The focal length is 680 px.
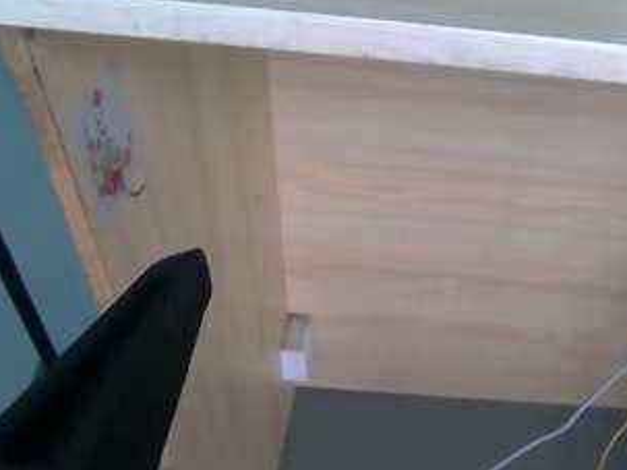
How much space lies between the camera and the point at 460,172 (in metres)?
0.950

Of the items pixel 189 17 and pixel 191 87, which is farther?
pixel 191 87

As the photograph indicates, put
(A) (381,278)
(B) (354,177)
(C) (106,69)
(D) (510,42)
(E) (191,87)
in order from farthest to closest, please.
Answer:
(A) (381,278)
(B) (354,177)
(E) (191,87)
(C) (106,69)
(D) (510,42)

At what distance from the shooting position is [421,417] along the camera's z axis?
4.117 ft

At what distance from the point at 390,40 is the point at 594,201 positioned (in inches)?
30.72

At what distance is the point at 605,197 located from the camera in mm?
939

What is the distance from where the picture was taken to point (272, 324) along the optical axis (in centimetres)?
103.9

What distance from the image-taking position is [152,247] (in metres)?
0.513

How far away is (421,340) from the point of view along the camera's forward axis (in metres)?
1.188

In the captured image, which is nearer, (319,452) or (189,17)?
(189,17)

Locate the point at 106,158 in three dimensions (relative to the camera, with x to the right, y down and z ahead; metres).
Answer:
(-0.114, -0.042, 0.422)

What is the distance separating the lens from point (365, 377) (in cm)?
127.7

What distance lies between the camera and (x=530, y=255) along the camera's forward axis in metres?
1.027

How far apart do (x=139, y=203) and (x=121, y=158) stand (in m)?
0.046

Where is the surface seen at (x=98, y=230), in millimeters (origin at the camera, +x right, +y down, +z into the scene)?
(-118, -1, 416)

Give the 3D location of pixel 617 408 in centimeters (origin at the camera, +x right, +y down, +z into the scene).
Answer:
(58.2, 33.3, 122.7)

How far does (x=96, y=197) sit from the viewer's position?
1.344ft

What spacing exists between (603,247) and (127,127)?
77.3 cm

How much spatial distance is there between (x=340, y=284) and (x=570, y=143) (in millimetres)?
426

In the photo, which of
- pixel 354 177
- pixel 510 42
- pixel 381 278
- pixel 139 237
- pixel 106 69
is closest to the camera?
pixel 510 42

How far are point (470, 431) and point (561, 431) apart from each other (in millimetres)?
172

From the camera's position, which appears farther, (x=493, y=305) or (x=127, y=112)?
(x=493, y=305)

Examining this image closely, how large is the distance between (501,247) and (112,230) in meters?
0.714
